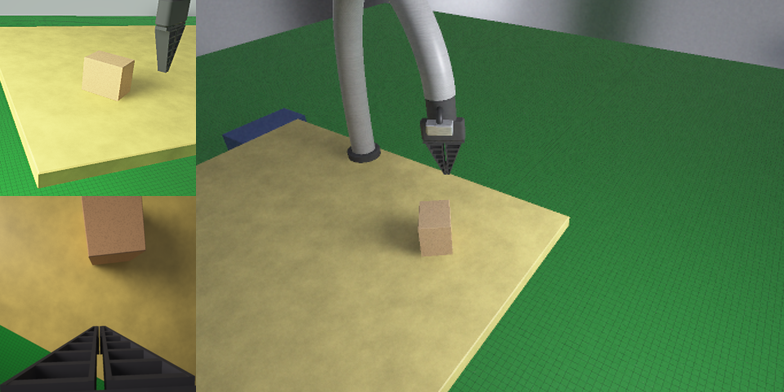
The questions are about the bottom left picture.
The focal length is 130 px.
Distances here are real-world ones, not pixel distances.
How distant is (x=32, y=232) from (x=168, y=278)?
9.52 inches

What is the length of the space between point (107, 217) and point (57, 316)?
0.172m

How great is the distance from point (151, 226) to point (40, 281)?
0.685 ft

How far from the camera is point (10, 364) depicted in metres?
1.183

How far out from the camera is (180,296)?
0.723ft

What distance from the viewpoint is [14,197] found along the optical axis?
0.683 ft

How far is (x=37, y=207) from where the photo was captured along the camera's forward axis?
209mm

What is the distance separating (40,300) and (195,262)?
0.275 m

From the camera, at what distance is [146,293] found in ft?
0.724

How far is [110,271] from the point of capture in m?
0.218

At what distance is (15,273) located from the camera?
8.70 inches

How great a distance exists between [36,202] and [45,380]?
0.251 metres

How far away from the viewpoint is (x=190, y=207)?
204 millimetres

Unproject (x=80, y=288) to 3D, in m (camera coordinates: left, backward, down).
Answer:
(0.030, -0.222, -0.009)

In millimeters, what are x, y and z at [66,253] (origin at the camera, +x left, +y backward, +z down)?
(52, -216, -68)

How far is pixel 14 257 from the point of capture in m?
0.218

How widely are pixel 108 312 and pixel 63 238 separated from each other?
0.481 ft

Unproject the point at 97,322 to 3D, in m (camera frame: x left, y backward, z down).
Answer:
(0.002, -0.228, 0.051)
